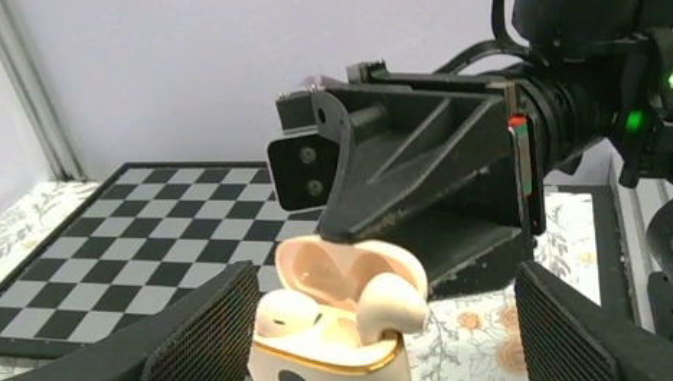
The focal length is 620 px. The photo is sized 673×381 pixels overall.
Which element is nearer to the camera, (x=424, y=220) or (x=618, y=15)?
(x=424, y=220)

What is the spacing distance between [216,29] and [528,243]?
582 millimetres

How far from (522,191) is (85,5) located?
0.687 meters

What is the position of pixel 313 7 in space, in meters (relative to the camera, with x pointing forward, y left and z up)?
(0.686, 0.024, 0.200)

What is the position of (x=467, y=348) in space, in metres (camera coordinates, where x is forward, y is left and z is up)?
(0.495, -0.107, -0.128)

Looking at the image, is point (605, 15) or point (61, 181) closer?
point (605, 15)

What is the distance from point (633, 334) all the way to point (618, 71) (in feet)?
0.756

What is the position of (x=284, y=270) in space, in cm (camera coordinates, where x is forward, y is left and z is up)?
(19.6, 1.6, -2.5)

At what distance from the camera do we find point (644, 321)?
0.483 m

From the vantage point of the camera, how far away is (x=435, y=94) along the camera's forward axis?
0.754ft

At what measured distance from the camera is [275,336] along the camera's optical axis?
0.174 metres

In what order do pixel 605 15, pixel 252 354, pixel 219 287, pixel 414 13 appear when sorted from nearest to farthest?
pixel 219 287
pixel 252 354
pixel 605 15
pixel 414 13

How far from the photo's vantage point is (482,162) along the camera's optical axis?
0.670 feet

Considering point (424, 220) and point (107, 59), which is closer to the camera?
point (424, 220)

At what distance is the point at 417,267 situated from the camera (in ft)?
0.553

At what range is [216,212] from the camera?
69.2 centimetres

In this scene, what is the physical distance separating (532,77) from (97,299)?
18.52 inches

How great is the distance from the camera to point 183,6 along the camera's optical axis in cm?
72.9

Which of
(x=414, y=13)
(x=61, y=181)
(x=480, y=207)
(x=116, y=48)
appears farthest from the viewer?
(x=61, y=181)

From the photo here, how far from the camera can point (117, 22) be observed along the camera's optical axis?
76.5cm

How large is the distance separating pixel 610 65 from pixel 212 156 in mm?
619

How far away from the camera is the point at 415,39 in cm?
67.1

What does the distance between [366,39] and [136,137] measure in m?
0.355
